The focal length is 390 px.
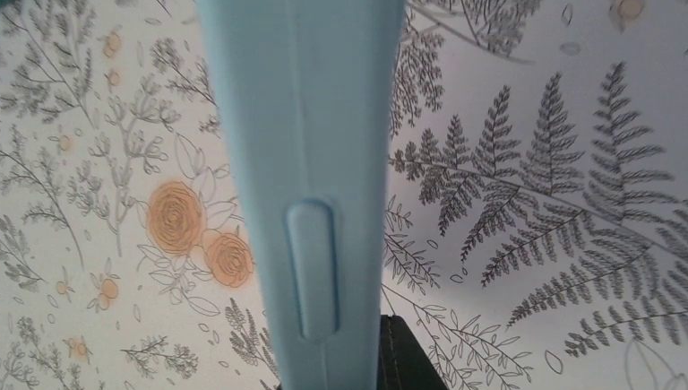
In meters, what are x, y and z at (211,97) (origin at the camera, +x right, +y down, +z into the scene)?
(-0.066, -0.049, 0.196)

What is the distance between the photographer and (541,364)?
0.465 feet

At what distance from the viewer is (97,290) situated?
0.750 feet

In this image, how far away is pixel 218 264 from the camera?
0.20 metres

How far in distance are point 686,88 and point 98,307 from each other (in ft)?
0.98

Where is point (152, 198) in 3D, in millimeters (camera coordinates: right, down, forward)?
(-104, 2, 212)

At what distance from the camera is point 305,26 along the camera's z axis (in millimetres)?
35

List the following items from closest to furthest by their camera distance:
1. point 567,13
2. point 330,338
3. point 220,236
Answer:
point 330,338 < point 567,13 < point 220,236

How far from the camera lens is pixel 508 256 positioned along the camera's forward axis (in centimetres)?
14.6

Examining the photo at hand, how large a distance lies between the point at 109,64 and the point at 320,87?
0.771 feet

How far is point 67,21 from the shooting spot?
0.769ft

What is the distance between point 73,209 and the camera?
0.23 meters

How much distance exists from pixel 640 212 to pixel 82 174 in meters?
0.28

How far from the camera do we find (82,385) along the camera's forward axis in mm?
235

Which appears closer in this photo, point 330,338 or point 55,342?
point 330,338

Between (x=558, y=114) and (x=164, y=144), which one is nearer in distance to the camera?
(x=558, y=114)

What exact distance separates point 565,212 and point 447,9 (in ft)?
0.30

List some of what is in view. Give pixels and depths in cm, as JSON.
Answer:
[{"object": "light-blue case", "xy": [304, 119], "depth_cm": 3.8}]
